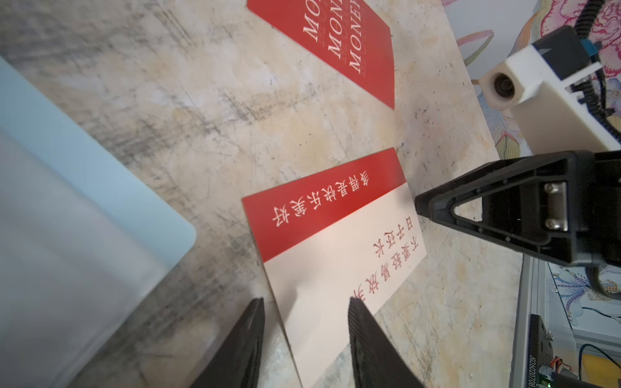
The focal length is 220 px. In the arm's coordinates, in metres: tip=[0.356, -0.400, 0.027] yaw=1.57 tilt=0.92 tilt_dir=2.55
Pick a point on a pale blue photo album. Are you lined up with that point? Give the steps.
Pale blue photo album: pixel (101, 188)
Where the gripper would land if lowered straight down: (289, 305)
Gap right in the picture: about -0.077 m
Gap up in the picture: about 0.045 m
Picture right, in the arm's axes = (cos(yaw), sin(yaw)) = (cos(1.57), sin(1.57)) = (0.001, 1.000)
Picture up, in the arm's axes = (-sin(yaw), cos(yaw)) = (-1.000, 0.001)
Move = gap right * picture right + gap up * picture up = -0.077 * (0.001, 1.000) + 0.045 * (-1.000, 0.001) = (-0.045, -0.077) m
New position = tip + move = (0.356, -0.400) + (-0.045, -0.077) = (0.311, -0.477) m
Distance to move = sqrt((-0.045)^2 + (-0.077)^2) = 0.089 m
Lined up (within 0.02 m)? 0.089 >= 0.02, so no
